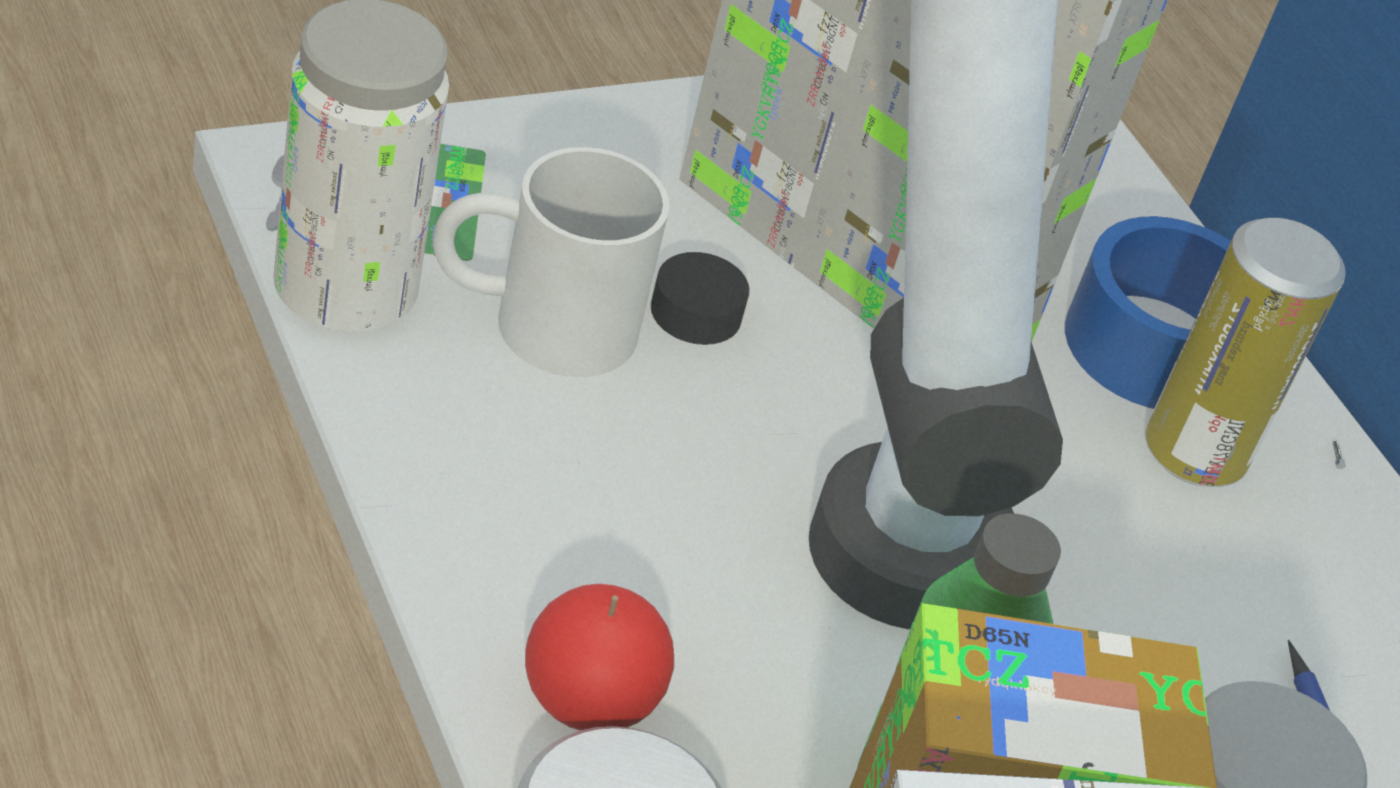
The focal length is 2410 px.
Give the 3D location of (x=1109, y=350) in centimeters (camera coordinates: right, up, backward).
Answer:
(20.3, 2.2, -119.1)

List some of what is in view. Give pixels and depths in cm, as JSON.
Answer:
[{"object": "jar", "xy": [360, 164], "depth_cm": 105.1}]

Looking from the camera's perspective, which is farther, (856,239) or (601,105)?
(601,105)

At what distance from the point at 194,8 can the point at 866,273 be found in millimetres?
1256

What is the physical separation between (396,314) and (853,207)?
228 mm

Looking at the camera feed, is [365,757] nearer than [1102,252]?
No

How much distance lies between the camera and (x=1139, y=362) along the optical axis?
118.4cm

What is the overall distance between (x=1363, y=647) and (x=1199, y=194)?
0.548 m

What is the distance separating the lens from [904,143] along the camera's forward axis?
3.714 ft

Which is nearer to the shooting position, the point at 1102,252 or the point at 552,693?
the point at 552,693

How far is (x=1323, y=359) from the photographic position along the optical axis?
1.507m

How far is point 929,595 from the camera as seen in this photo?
36.59 inches

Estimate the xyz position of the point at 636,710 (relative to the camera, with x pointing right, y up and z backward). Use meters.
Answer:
(-0.025, -0.127, -0.966)

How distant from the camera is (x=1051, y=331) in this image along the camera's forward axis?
1.227 metres

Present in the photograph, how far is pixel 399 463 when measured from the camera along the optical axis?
3.534ft

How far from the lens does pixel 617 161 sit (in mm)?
1127

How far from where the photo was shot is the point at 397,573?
1032mm

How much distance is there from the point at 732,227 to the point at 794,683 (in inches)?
11.63
